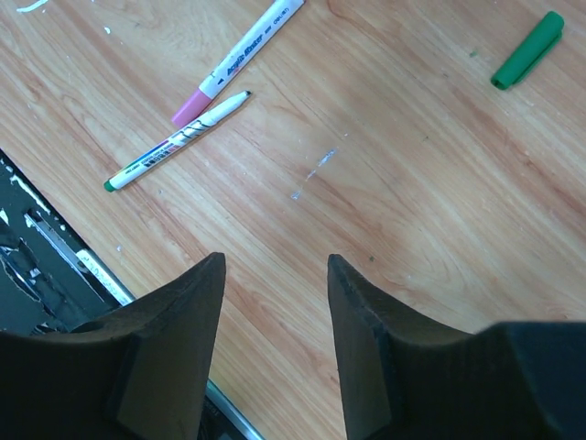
Check which is nearer my gripper tips — the green cap near (540, 41) or the white marker pen near (257, 41).
A) the white marker pen
B) the green cap
A
